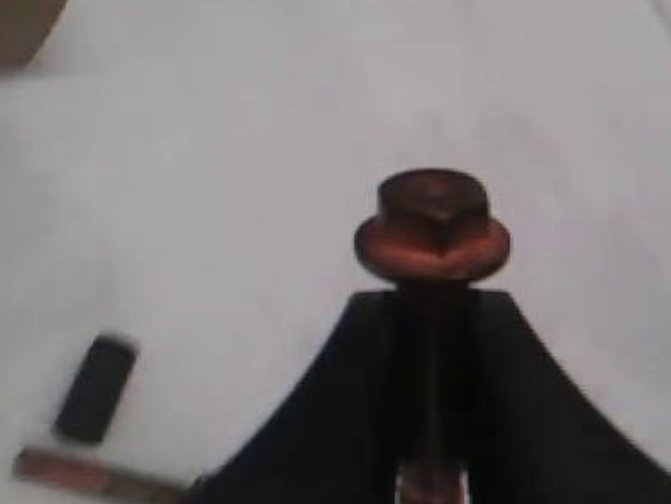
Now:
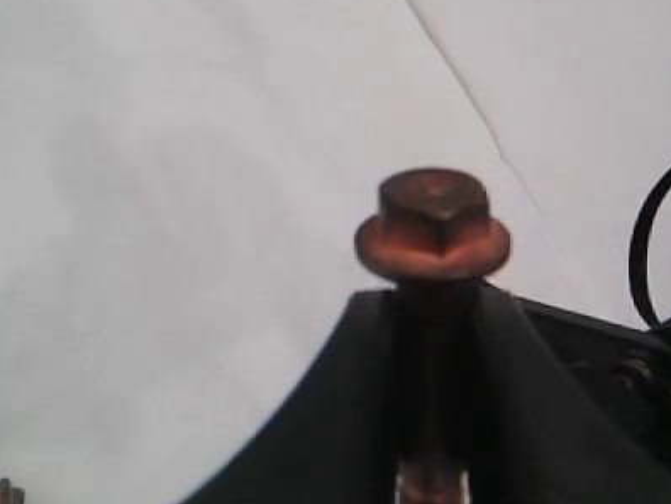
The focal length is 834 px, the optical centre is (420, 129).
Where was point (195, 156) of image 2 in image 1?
[409, 119]
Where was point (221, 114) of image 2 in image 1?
[436, 73]
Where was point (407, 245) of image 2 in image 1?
moved
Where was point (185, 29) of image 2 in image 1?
out of view
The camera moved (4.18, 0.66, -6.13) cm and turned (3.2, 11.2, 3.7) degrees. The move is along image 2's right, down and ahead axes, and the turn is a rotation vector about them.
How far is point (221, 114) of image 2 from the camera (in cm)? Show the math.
Match in image 1: (436, 73)
Lens distortion: small
Without the rotation = (436, 73) rotated by (-3.2, -11.2, -3.7) degrees = (269, 124)
Parallax in x = 269 − 221 = 48 px
Pixels from centre = 269 − 420 = -151 px
Depth = (focal length × move right − pixels from centre × move ahead) ÷ parallax = (834 × 4.18 − (-151) × (-6.13)) ÷ 48 = (3486.12 − 925.63) ÷ 48 = 2560.49 ÷ 48 = 53.3 cm
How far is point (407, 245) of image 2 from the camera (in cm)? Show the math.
Match in image 1: it moved, so can't triangulate
Depth by eye ≈ 10.5 cm
